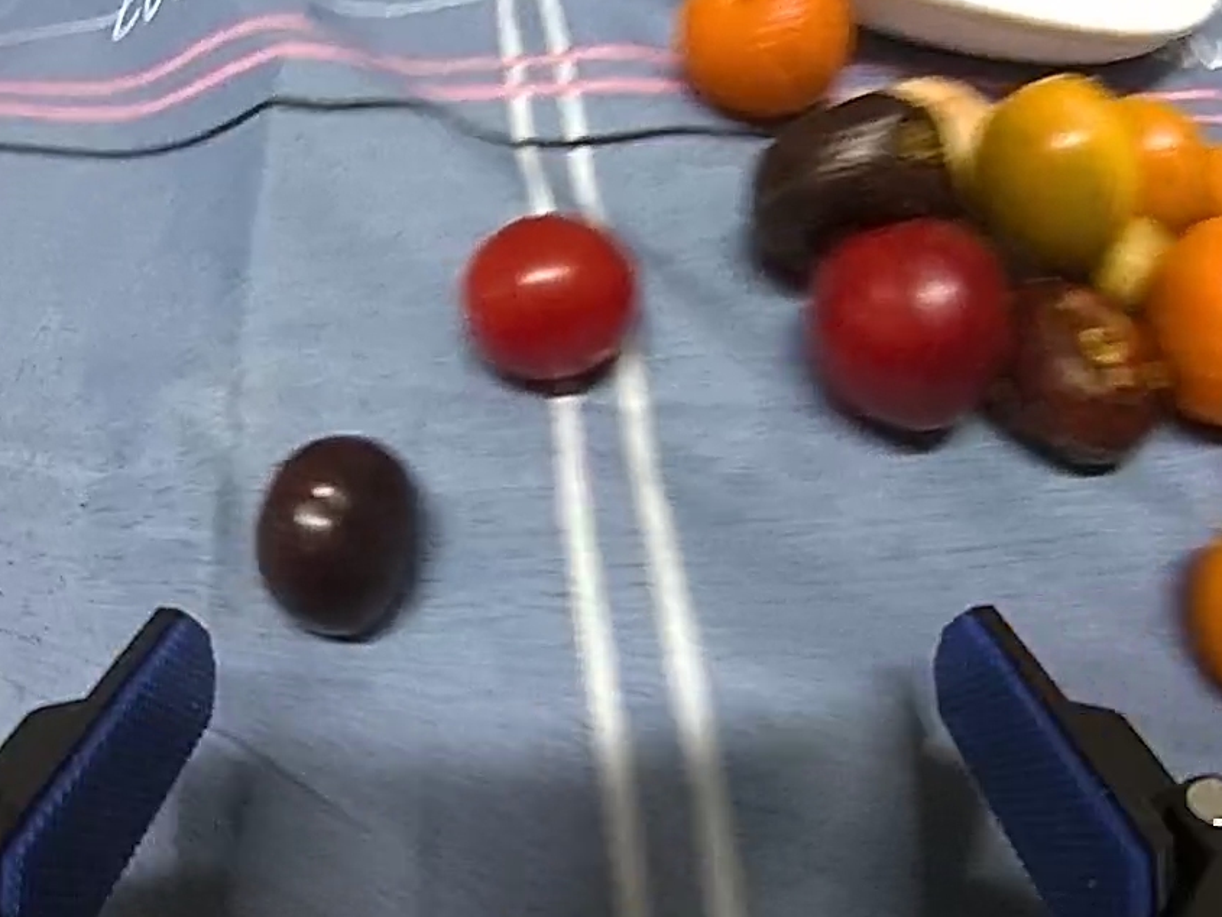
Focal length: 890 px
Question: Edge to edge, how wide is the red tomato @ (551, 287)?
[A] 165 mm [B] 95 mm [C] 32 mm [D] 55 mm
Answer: C

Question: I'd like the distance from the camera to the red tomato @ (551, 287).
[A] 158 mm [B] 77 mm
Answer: A

